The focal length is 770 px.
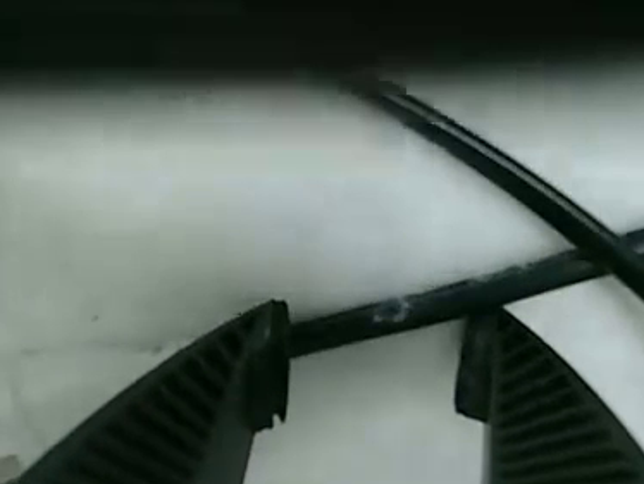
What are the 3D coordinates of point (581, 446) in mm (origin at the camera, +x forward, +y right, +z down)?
(95, 32, 25)

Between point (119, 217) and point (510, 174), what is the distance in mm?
60

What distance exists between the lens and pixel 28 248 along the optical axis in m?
0.123

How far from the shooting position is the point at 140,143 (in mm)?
116

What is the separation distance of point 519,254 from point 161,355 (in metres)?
0.061

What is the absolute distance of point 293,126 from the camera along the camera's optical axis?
114 mm

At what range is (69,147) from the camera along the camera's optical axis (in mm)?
116

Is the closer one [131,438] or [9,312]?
[131,438]

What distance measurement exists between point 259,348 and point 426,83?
0.046 m

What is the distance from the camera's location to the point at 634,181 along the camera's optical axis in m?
0.117

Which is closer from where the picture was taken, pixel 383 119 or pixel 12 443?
pixel 383 119

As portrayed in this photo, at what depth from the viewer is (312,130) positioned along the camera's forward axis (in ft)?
0.374

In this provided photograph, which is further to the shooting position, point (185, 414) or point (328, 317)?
point (328, 317)

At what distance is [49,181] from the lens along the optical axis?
0.389 feet

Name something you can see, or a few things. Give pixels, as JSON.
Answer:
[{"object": "black wire", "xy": [546, 271]}]

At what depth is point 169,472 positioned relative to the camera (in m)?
0.093

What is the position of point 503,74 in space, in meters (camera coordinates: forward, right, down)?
(0.111, 0.026, -0.024)

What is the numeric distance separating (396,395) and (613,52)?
0.209 feet
